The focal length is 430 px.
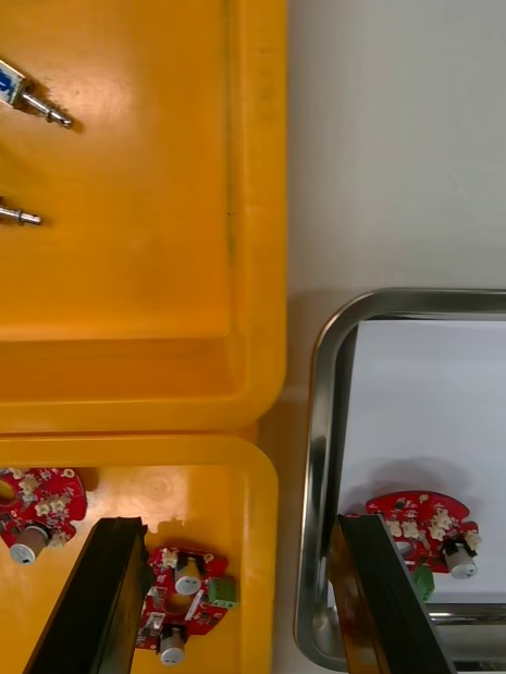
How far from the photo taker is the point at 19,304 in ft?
0.744

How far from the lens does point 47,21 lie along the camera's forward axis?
7.40 inches

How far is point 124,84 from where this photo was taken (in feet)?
0.649

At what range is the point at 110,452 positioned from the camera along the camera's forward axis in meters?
0.184

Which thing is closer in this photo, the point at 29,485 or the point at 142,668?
the point at 29,485

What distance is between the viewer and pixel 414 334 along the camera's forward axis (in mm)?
243

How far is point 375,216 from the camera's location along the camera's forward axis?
22.4cm

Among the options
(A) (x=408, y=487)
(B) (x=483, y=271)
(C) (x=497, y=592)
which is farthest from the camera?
(C) (x=497, y=592)

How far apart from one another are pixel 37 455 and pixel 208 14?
0.699ft

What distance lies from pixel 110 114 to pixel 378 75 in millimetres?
131

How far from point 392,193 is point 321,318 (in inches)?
2.95

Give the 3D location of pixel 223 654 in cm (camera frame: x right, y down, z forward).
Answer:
(-2.1, 23.2, 31.3)

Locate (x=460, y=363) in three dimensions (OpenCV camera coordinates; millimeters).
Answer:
(121, 15, 250)

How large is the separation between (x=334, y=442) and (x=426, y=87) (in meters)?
0.193

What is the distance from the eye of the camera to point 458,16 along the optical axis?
0.651 ft

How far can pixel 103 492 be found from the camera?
262 millimetres

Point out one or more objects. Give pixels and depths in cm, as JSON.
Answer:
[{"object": "tray", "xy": [319, 427], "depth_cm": 22.7}]

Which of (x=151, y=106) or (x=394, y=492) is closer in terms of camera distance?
(x=151, y=106)
